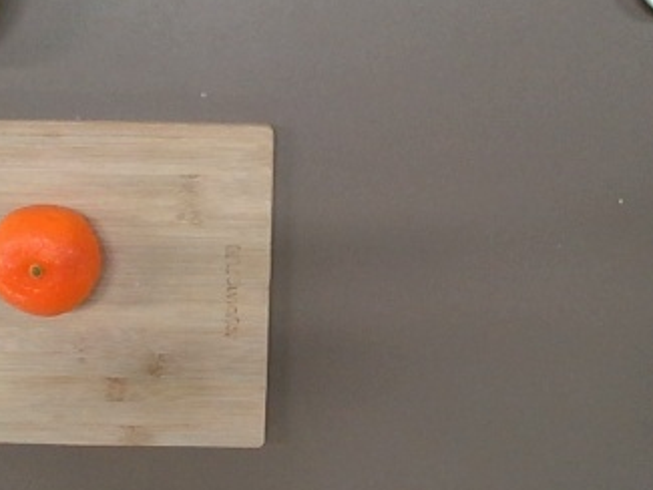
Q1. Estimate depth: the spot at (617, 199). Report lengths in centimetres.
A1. approximately 59.3 cm

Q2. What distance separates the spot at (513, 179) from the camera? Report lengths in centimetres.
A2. approximately 57.9 cm

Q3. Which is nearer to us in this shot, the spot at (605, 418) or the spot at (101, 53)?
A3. the spot at (101, 53)

